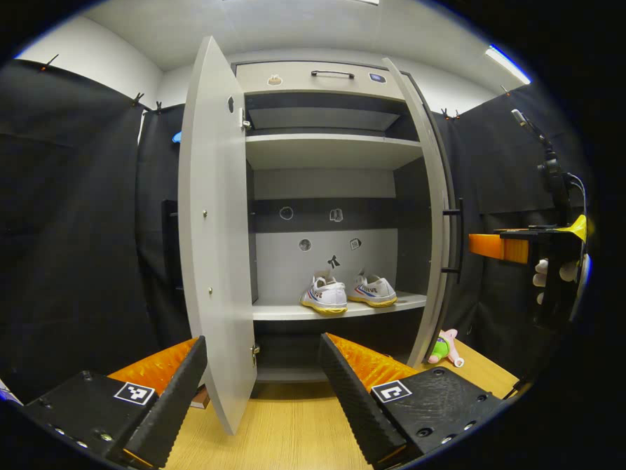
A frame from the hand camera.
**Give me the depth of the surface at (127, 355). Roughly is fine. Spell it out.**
five hundred forty-eight millimetres

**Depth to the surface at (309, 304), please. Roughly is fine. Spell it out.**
five hundred millimetres

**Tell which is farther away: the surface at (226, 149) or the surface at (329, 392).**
the surface at (329, 392)

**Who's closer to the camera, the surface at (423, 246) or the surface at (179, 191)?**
the surface at (179, 191)

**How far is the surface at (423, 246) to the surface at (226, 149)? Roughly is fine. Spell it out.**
five hundred thirty-eight millimetres

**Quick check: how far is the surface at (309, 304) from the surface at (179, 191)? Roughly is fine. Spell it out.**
four hundred thirteen millimetres

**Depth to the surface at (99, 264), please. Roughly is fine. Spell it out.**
five hundred twenty-two millimetres

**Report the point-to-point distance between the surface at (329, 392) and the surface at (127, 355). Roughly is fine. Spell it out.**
eight hundred five millimetres

